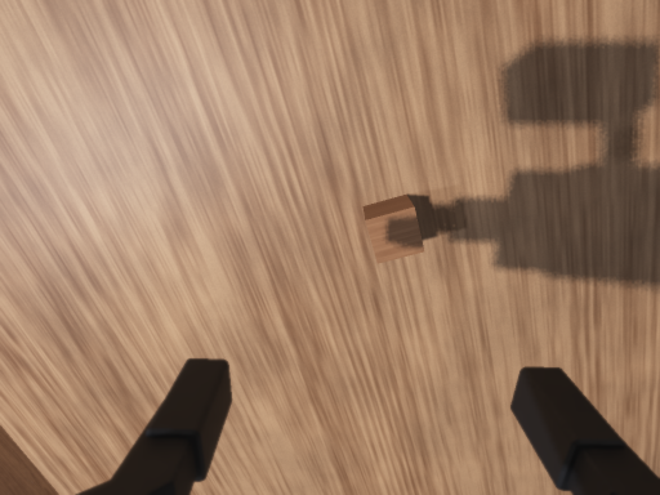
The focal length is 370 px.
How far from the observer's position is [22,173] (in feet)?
0.648

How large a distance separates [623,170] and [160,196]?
242 mm

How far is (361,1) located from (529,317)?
0.636ft

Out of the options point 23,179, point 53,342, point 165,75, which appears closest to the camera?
point 165,75

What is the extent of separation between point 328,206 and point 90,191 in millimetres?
130

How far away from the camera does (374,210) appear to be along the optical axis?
0.185 m

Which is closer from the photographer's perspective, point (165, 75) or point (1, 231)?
point (165, 75)

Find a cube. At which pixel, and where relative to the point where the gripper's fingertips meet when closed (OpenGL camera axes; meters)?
(393, 228), offset (0.022, 0.038, -0.099)

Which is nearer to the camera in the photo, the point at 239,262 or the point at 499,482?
the point at 239,262

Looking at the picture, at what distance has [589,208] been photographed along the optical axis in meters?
0.194

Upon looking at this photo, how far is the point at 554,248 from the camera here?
203mm

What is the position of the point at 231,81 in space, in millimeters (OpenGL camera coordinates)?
(-48, 80, -176)

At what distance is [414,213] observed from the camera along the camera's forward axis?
173 mm

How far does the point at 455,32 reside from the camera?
16.5cm

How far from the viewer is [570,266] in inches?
8.14

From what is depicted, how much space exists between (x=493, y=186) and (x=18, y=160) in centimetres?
25.2

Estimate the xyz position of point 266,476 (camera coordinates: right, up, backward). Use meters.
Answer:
(-0.049, -0.177, -0.283)

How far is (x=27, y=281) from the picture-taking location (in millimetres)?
224
